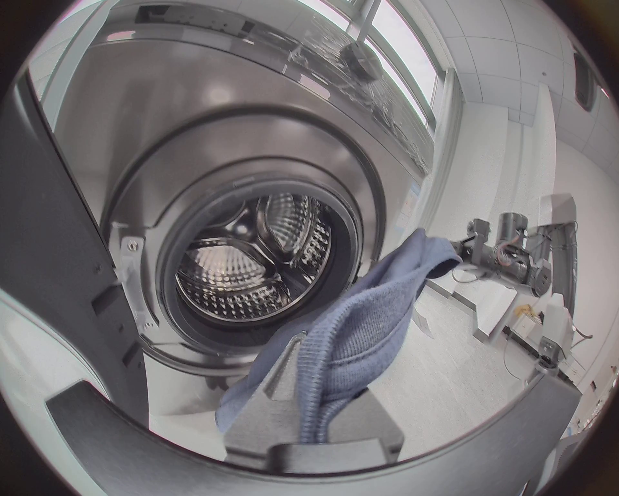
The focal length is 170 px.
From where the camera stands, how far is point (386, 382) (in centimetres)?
58.5

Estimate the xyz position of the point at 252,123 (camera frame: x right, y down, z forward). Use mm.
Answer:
(-53, -118, 132)

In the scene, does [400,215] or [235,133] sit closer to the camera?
[235,133]

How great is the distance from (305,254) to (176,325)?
1.572 ft

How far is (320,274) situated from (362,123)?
0.311m

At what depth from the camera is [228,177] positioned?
14.7 centimetres

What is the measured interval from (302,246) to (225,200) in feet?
1.576

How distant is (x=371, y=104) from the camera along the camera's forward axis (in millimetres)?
170

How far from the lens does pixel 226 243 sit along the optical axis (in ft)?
1.531

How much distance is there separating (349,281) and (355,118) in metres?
0.292

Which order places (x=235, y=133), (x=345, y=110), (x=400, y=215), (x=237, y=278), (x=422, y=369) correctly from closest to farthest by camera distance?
(x=235, y=133)
(x=345, y=110)
(x=400, y=215)
(x=237, y=278)
(x=422, y=369)

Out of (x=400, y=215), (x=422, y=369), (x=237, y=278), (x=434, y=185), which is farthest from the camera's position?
(x=434, y=185)

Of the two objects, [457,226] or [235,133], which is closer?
[235,133]

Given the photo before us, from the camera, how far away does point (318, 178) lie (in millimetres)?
200

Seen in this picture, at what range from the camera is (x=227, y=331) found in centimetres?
28.8

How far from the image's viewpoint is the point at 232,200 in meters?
0.156

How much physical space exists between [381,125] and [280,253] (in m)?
0.490

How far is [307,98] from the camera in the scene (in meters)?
0.138

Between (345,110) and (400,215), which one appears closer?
(345,110)

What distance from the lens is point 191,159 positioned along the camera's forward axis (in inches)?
4.75

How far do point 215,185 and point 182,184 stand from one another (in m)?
0.032

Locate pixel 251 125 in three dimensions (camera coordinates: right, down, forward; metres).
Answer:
(-0.054, -0.116, 0.133)

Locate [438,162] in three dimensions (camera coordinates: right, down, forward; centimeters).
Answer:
(135.8, -89.1, 135.7)
